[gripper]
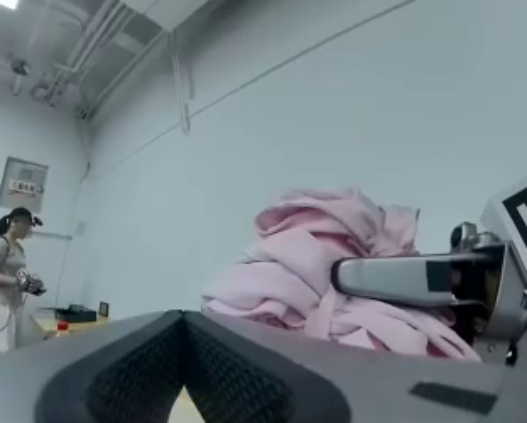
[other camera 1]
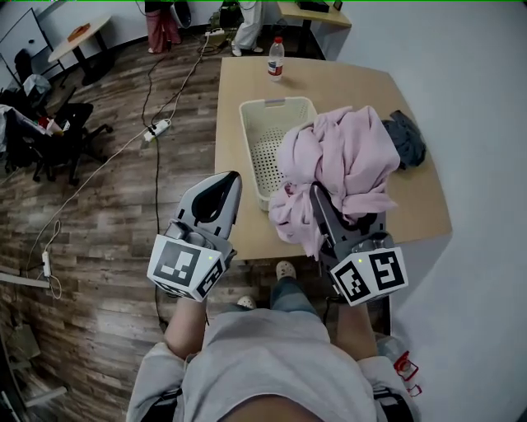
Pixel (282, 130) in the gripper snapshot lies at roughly 1.24 meters from the camera.
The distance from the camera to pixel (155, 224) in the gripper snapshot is 1.63 meters.
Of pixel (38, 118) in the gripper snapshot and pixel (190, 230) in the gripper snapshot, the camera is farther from pixel (38, 118) in the gripper snapshot.
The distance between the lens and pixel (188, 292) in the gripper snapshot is 1.39 meters.
